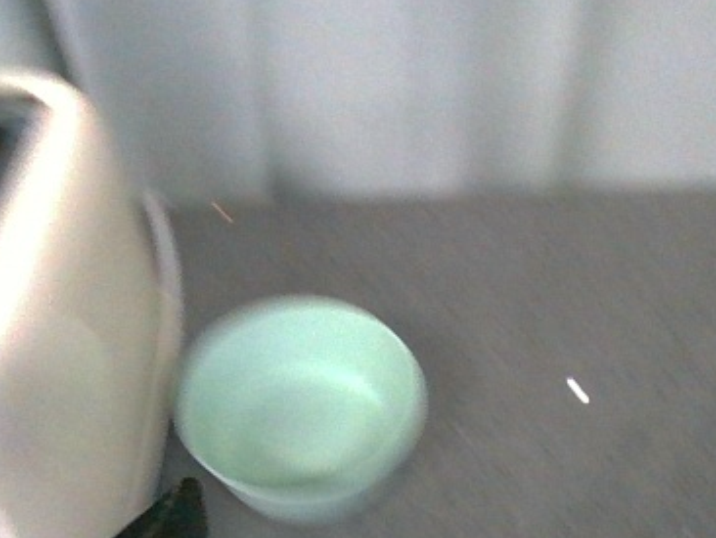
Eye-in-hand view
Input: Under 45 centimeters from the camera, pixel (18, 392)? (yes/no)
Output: Yes
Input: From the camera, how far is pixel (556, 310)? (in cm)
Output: Roughly 44.1 centimeters
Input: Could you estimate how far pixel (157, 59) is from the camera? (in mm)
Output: Roughly 507 millimeters
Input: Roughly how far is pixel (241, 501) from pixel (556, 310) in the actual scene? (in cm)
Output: Roughly 20.6 centimeters
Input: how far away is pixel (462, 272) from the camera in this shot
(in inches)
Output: Roughly 18.0 inches
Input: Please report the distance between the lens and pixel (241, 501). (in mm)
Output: Roughly 357 millimeters
